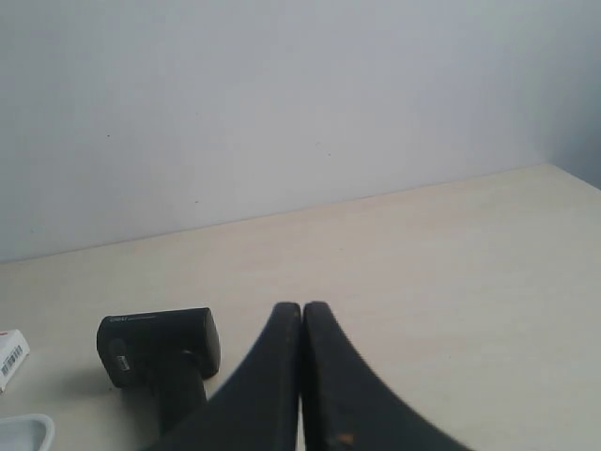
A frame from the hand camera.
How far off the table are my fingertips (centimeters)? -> 22.0
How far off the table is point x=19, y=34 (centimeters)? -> 30.3
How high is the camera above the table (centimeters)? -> 30.1
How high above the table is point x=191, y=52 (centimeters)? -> 24.9
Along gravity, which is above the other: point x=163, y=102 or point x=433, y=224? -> point x=163, y=102
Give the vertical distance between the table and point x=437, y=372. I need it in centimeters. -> 0.0
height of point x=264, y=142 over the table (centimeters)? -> 11.5
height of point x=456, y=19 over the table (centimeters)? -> 23.2
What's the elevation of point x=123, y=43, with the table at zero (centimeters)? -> 27.3
